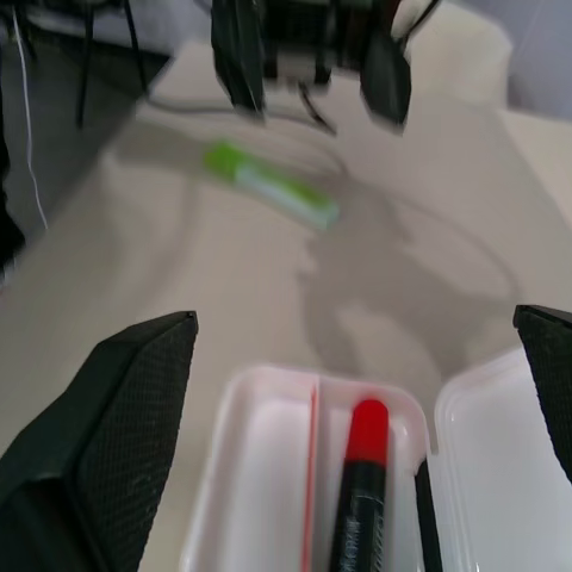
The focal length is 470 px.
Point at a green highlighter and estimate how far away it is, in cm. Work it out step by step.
Location: (227, 161)
Opposite edges: (264, 198), (278, 171)
Span in pixels = √((278 - 264)² + (198 - 171)²) = 30 px
Real span ≈ 2.3 cm
Distance from the camera = focal length × real span / span in pixels = 470 × 2.3 / 30 = 36.0 cm
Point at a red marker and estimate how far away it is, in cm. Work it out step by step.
Location: (359, 527)
Opposite edges: (341, 485), (384, 487)
Span in pixels = √((384 - 341)² + (487 - 485)²) = 43 px
Real span ≈ 1.6 cm
Distance from the camera = focal length × real span / span in pixels = 470 × 1.6 / 43 = 17.5 cm
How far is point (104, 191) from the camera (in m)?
0.307
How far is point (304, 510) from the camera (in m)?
0.183
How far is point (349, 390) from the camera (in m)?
0.212
